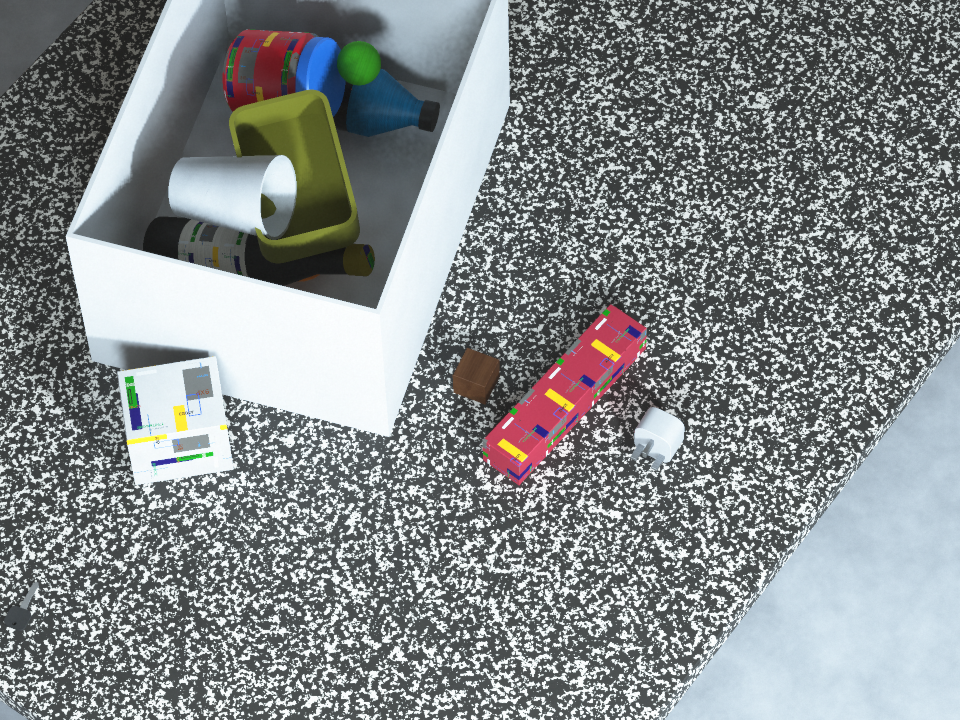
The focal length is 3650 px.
- What distance separates the jar near [281, 67] from the camera, in m? Digits only.
= 3.49
- Report the depth value at the box near [175, 420]. Give it in m. Digits only.
= 3.37
- Give the 3D distance separating the cup near [235, 192] and the jar near [281, 67]. Give it in m. Digits only.
= 0.18
- Estimate how far from the lens the cup near [235, 192] is. Give it in m. Digits only.
= 3.36
- How far off is the box near [175, 420] from the spot at [403, 89], in m? Digits only.
= 0.44
